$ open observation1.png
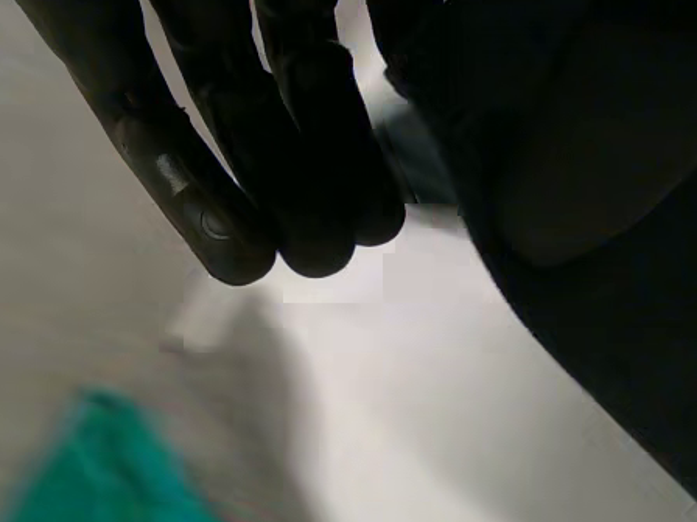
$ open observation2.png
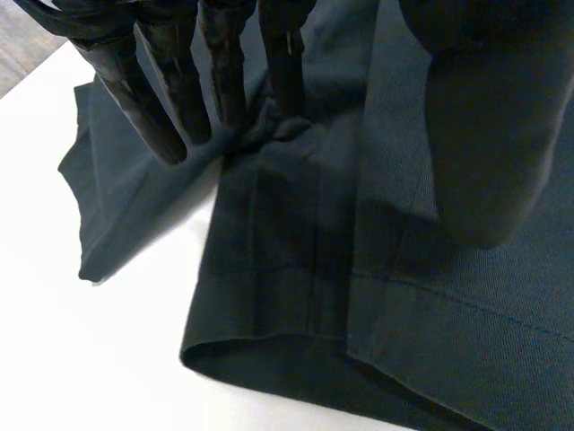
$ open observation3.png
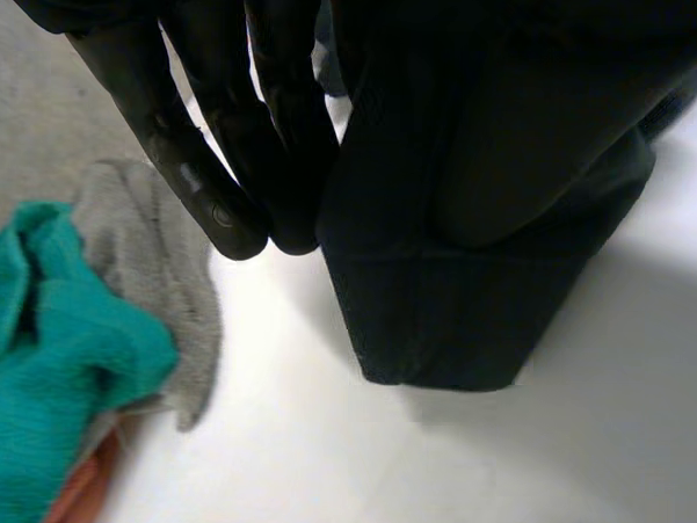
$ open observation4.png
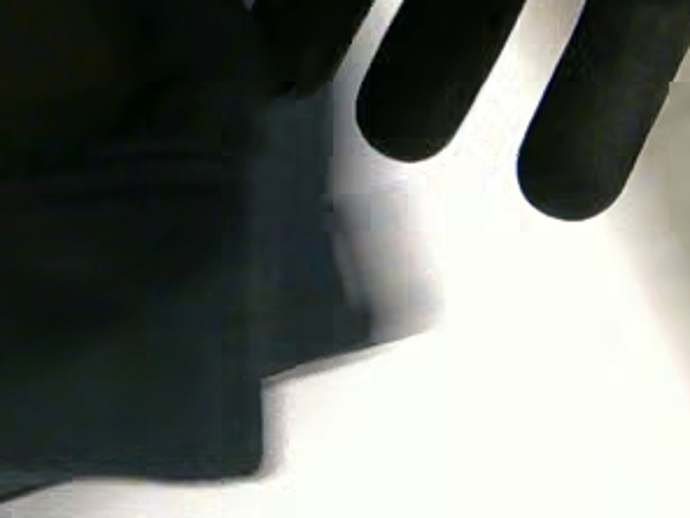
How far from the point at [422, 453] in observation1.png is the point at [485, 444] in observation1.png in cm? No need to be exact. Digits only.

4

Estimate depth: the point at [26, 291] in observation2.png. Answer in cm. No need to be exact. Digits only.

28

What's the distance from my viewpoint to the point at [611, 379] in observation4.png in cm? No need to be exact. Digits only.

54

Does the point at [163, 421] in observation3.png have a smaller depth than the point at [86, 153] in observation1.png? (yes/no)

yes

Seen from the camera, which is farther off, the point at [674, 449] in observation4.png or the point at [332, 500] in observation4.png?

point at [674, 449] in observation4.png

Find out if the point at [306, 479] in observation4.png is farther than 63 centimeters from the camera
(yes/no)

no

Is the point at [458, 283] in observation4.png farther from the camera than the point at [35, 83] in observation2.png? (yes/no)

no

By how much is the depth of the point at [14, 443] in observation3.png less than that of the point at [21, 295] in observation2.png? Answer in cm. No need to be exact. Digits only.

6

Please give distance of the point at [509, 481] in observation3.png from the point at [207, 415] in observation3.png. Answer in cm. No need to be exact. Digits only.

15

